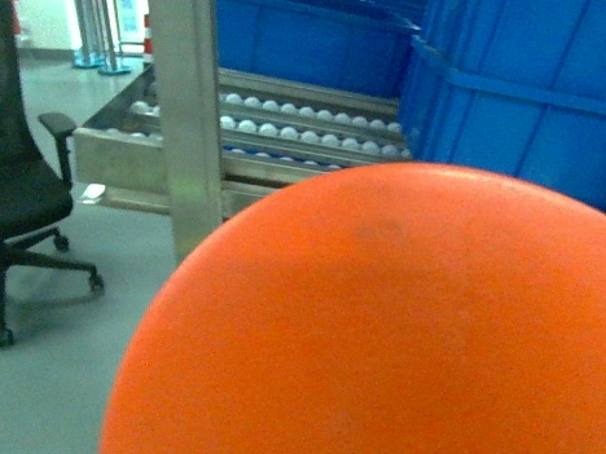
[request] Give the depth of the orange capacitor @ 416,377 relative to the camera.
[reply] around 5.8 cm
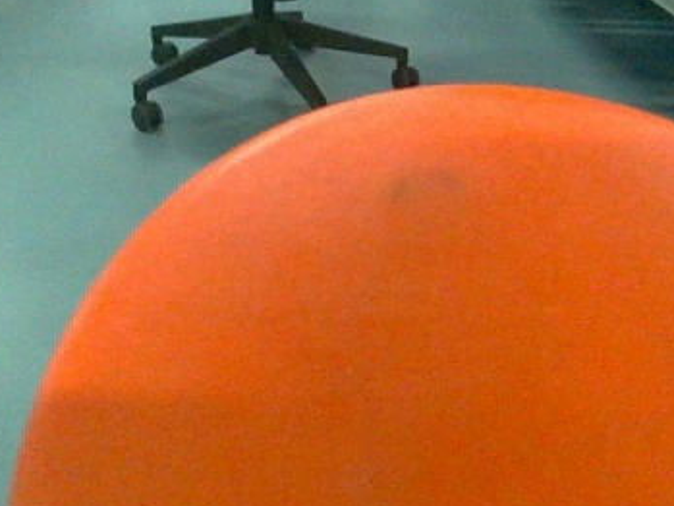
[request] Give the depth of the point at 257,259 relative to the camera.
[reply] around 7.8 cm
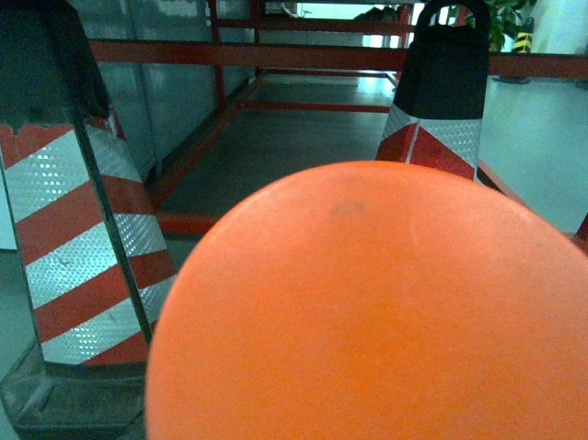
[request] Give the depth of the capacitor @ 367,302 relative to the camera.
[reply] around 6.4 cm
